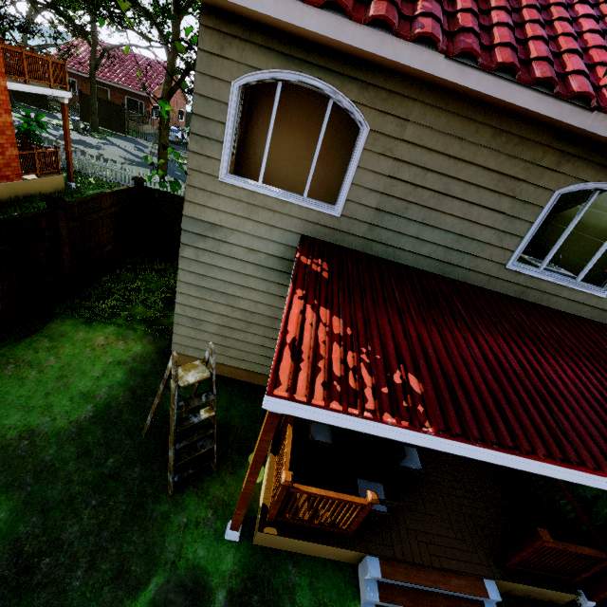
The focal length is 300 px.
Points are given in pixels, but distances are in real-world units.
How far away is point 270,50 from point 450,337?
174 inches

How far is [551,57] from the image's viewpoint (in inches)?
148

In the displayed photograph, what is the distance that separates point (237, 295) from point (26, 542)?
14.0 feet

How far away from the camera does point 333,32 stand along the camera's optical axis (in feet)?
11.4

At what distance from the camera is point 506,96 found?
370 centimetres

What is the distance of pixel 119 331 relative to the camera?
708 cm

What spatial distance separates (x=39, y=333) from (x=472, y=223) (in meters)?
8.66

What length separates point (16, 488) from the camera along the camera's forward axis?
4102mm

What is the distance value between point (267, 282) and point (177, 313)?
6.53ft

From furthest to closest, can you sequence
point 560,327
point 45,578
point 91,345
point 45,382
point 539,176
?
point 91,345 > point 45,382 > point 560,327 > point 539,176 > point 45,578

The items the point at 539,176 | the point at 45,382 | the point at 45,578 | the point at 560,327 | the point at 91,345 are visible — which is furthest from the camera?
the point at 91,345

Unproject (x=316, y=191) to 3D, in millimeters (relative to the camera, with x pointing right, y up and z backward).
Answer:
(323, 2835, -7656)

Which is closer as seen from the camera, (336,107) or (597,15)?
(597,15)

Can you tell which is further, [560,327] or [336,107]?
[336,107]

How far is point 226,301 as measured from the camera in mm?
5844

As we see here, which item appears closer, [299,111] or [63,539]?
[63,539]

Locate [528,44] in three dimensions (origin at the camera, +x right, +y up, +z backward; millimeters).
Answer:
(2893, 3332, -3898)

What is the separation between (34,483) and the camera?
13.8ft

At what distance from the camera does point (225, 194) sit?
4.88 m

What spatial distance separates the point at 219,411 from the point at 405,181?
532 centimetres

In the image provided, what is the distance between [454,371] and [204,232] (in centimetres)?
433

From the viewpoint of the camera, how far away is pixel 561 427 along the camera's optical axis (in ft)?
10.5

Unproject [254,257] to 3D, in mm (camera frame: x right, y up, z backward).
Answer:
(-866, 816, -5383)
